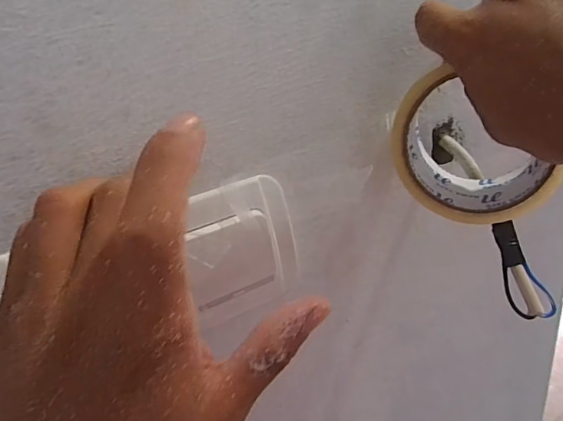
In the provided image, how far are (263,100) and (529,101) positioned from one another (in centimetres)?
12.9

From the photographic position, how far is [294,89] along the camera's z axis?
0.796ft

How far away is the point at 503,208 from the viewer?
0.770 feet

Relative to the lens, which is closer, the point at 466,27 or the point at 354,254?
the point at 466,27

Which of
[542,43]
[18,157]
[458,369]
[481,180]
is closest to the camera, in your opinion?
[542,43]

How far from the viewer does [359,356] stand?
0.339 metres

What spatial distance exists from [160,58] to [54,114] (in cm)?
5.0

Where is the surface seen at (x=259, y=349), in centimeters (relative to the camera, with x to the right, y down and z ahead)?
(-0.8, 5.7, 19.3)

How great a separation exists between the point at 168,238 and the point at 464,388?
404 mm

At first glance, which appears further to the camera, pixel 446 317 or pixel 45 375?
pixel 446 317

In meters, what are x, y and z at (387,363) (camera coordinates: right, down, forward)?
(0.086, 0.123, 0.359)

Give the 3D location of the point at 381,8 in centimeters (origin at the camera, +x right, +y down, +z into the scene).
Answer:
(5.7, -11.4, 24.7)

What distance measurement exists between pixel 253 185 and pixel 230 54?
0.068 m

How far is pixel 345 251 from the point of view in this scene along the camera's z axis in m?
0.297

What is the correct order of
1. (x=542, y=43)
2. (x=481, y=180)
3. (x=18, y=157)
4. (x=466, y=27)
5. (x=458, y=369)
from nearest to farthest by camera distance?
(x=542, y=43)
(x=466, y=27)
(x=18, y=157)
(x=481, y=180)
(x=458, y=369)

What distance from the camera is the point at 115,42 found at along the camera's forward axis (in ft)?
0.669

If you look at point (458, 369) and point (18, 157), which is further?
point (458, 369)

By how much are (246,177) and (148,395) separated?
0.120 m

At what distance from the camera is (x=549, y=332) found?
46.4cm

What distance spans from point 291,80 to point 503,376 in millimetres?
410

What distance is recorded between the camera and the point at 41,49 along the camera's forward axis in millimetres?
195

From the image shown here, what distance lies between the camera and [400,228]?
309 millimetres

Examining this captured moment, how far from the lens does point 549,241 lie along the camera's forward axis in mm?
424
